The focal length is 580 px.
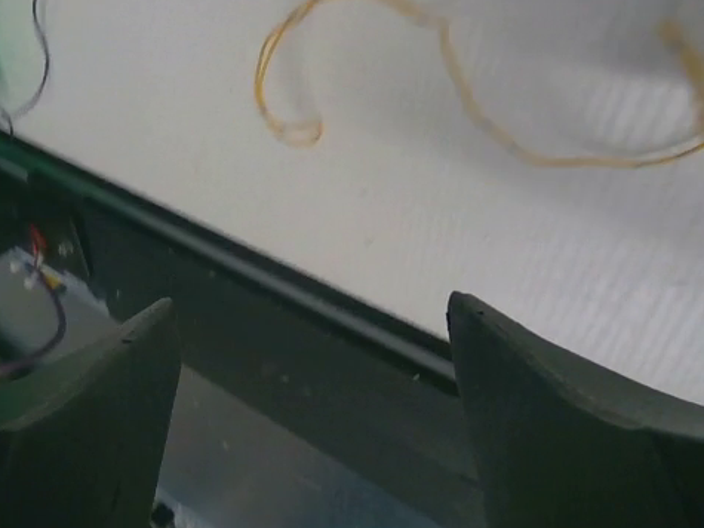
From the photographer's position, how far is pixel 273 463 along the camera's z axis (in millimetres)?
501

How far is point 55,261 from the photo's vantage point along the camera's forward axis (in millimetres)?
500

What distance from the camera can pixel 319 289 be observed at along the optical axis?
335 mm

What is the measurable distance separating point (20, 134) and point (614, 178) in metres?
0.421

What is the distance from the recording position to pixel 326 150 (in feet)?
0.886

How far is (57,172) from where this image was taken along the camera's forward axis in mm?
431

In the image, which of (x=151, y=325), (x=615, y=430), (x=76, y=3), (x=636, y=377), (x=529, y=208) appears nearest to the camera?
(x=615, y=430)

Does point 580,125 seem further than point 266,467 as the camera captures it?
No

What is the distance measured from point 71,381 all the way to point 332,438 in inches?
13.52

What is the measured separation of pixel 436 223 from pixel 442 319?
57 mm

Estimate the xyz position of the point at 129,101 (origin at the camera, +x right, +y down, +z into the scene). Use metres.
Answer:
(-0.131, -0.096, 0.330)

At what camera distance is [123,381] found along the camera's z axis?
10.2cm

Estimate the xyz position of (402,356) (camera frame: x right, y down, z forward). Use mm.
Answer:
(28, 52, 329)

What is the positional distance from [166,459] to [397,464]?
1.275ft

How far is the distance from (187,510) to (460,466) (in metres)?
0.522

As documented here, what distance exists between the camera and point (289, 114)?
0.269 meters

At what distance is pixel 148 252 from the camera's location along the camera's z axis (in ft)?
1.350

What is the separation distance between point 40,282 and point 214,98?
0.388 m

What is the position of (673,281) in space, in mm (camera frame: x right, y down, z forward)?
(117, 6, 217)

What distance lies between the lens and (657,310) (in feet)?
0.747

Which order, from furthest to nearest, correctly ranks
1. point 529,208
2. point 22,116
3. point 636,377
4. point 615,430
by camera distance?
point 22,116, point 636,377, point 529,208, point 615,430

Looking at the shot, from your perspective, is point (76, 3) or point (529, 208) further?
point (76, 3)

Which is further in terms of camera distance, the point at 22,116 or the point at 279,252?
the point at 22,116
